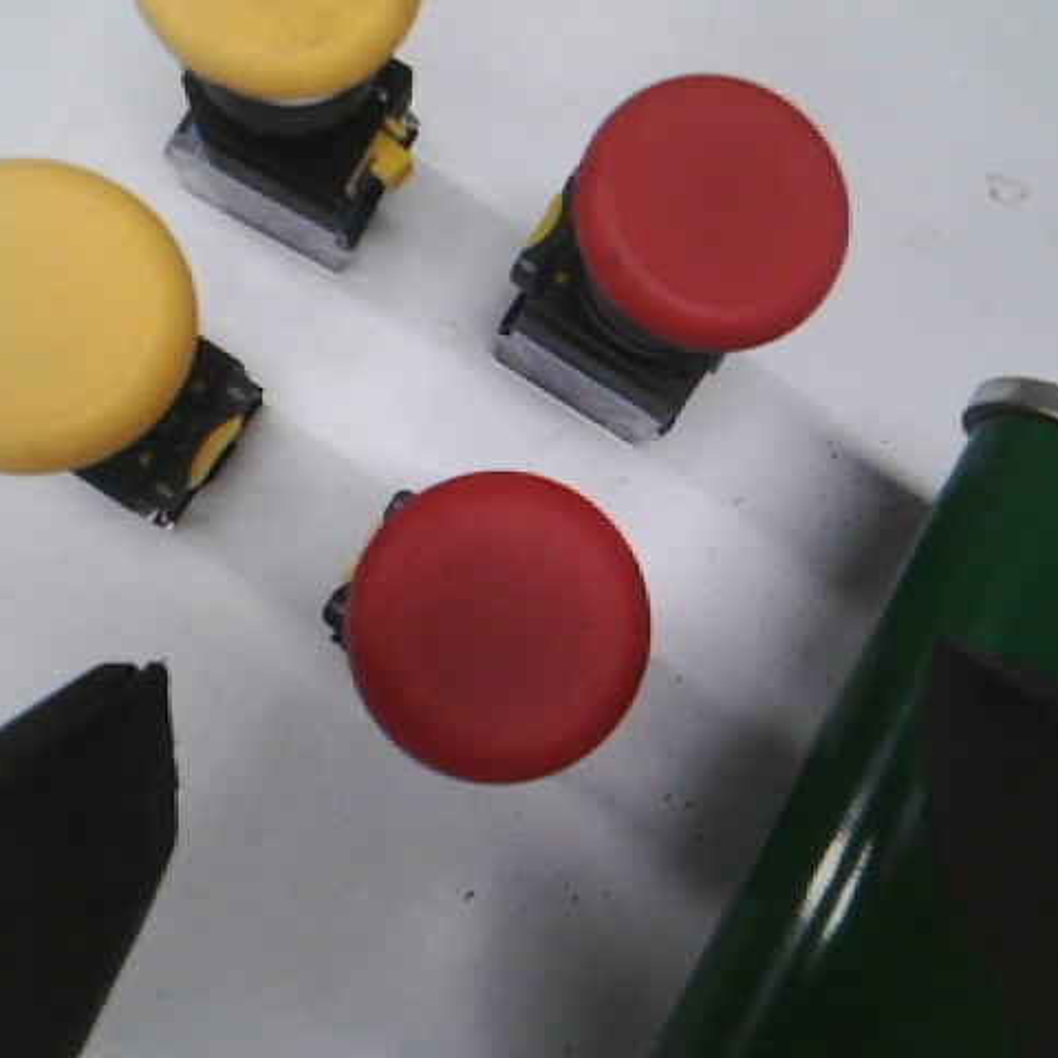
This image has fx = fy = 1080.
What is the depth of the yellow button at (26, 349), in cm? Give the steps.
Real size ~ 3.8 cm
Edge pixels: (26, 159), (26, 472)
Apparent size = 472 - 159 = 313 px
Depth = focal length * real size / apparent size = 1080 * 3.8 / 313 = 13.1 cm
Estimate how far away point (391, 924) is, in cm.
19.7
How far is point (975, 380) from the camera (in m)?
0.232
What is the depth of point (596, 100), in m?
0.227
